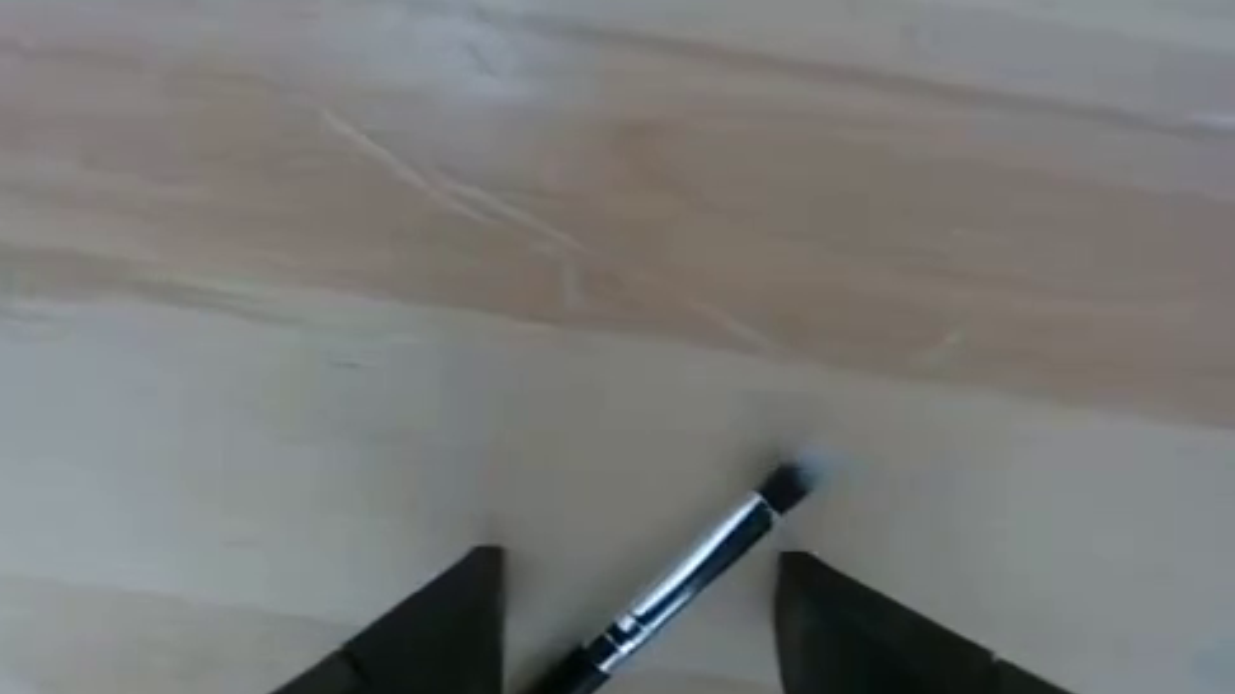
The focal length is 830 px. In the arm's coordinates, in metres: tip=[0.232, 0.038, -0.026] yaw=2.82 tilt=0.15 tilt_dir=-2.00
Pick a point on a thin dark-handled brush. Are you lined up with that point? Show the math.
Thin dark-handled brush: at (697, 568)
Where the gripper would land: (646, 585)
Gap right in the image ≈ 0.006 m
Gap up in the image ≈ 0.003 m
Image right, in the arm's axes = (cos(yaw), sin(yaw)) = (cos(2.82), sin(2.82)) = (-0.949, 0.316)
Image up, in the arm's axes = (-sin(yaw), cos(yaw)) = (-0.316, -0.949)
Move = gap right * image right + gap up * image up = 0.006 * (-0.949, 0.316) + 0.003 * (-0.316, -0.949) = (-0.007, -0.001) m
New position = tip + move = (0.232, 0.038) + (-0.007, -0.001) = (0.225, 0.037) m
Distance to move = sqrt((-0.007)^2 + (-0.001)^2) = 0.007 m
Lined up (within 0.02 m)? 0.007 < 0.02, so yes
